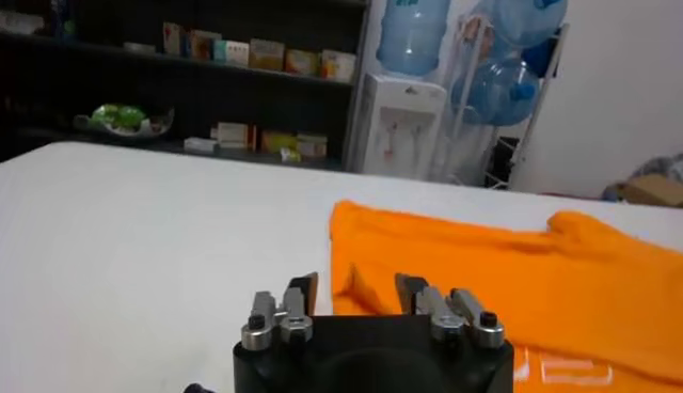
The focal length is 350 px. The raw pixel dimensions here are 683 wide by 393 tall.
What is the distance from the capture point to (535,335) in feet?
1.003

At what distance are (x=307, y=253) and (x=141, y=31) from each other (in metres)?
1.703

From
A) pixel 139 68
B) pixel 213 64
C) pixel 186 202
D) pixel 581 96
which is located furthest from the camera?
pixel 581 96

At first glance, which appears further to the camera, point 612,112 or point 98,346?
point 612,112

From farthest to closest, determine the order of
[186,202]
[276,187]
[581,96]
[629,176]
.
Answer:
[629,176], [581,96], [276,187], [186,202]

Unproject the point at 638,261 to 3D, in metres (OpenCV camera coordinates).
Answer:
(0.391, 0.082, 0.461)

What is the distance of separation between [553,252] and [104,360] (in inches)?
19.31

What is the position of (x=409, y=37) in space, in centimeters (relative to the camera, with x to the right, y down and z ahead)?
(26.2, -65.6, 141.8)

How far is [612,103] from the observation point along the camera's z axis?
193.0 centimetres

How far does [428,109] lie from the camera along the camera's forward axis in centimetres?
144.9

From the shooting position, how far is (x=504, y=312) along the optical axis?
33.1 cm

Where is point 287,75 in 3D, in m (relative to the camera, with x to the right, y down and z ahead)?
(-0.238, -0.515, 1.453)

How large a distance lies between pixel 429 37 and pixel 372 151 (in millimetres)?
511

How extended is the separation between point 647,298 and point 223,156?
4.948 feet

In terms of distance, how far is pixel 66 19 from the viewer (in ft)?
4.491

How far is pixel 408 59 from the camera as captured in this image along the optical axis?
1.456 metres

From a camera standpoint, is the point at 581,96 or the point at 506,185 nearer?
the point at 506,185

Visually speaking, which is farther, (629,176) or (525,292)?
(629,176)

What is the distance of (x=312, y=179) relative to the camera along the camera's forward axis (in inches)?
22.46

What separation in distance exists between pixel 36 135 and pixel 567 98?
8.396 ft

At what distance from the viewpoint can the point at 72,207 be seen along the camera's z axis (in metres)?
0.395

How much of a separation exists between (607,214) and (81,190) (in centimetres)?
82.2

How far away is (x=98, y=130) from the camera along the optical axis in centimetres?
151.0
